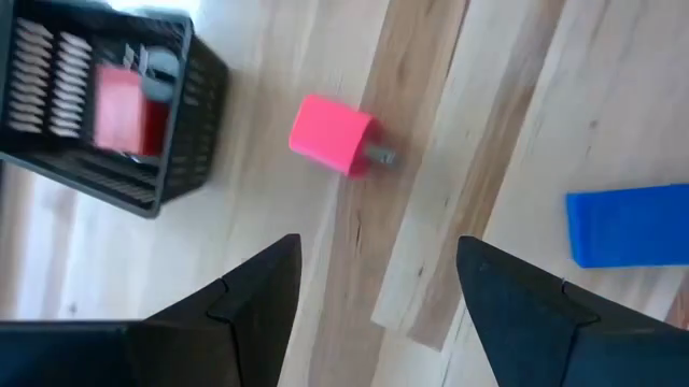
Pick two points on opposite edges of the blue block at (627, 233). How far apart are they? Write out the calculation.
Actual span: about 3.5 cm
Edge pixels: (626, 190), (629, 267)
Apparent span = sqrt((629 - 626)^2 + (267 - 190)^2) = 77 px
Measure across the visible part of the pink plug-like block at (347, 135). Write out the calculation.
Actual span: about 3.2 cm
Edge pixels: (334, 169), (358, 111)
Apparent span = sqrt((358 - 334)^2 + (169 - 111)^2) = 63 px
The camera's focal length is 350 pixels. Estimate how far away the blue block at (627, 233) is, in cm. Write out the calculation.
Distance from the camera = focal length * actual span / apparent span = 350 * 3.5 / 77 = 15.9 cm
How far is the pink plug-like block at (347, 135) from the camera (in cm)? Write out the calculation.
Distance from the camera = focal length * actual span / apparent span = 350 * 3.2 / 63 = 17.8 cm
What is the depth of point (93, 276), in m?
0.294
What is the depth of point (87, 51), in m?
0.264
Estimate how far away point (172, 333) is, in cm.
4.3
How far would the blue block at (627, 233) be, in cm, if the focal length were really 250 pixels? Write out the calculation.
Distance from the camera = focal length * actual span / apparent span = 250 * 3.5 / 77 = 11.4 cm
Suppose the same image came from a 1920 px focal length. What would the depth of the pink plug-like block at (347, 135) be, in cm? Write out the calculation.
Distance from the camera = focal length * actual span / apparent span = 1920 * 3.2 / 63 = 97.5 cm
